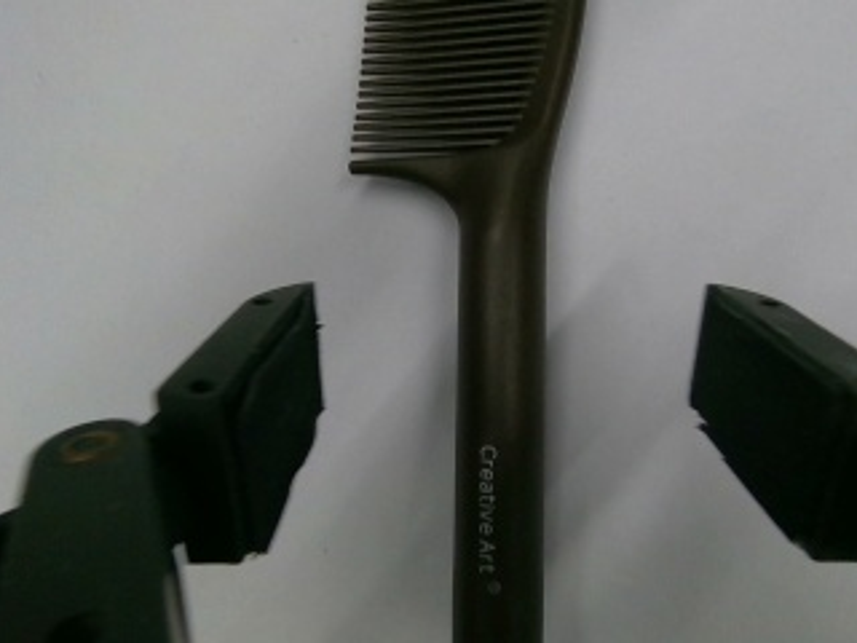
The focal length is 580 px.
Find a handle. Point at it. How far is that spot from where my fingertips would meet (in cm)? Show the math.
Where the fingertips would meet: pixel (523, 332), depth ~ 11.2 cm
Handle: pixel (504, 229), depth ~ 12.1 cm
Ahead = object depth - fingertip depth = 12.1 - 11.2 = 0.9 cm
Right of the fingertips ~ -0.3 cm
Down from the fingertips ~ -2.1 cm
Total distance = sqrt(ahead**2 + right**2 + down**2) = sqrt(0.9**2 + (-0.3)**2 + (-2.1)**2) = 2.3 cm
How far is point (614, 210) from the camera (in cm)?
13.3
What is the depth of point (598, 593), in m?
0.131
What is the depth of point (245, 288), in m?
0.142
